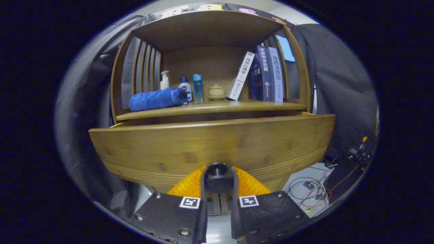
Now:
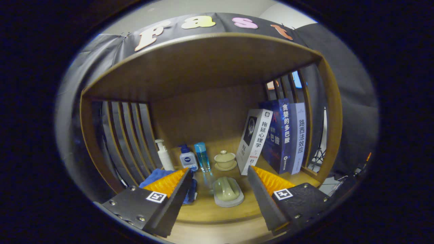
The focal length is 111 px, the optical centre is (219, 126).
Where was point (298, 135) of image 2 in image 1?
[273, 65]
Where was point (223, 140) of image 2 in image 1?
[217, 80]
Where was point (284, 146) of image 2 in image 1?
[264, 73]
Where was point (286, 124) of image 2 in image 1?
[263, 58]
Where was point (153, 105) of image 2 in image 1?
[165, 54]
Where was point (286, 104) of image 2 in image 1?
[263, 48]
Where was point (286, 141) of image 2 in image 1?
[265, 69]
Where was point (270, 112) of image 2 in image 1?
[253, 54]
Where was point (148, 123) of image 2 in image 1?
[158, 65]
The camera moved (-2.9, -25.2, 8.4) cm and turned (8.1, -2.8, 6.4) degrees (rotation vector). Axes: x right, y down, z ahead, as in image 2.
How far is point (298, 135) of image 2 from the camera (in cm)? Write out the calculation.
Match in image 1: (273, 65)
Lens distortion: too large to triangulate
Depth ≈ 23.9 cm
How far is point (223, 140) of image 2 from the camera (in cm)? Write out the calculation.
Match in image 1: (217, 80)
Lens distortion: too large to triangulate
Depth ≈ 47.3 cm
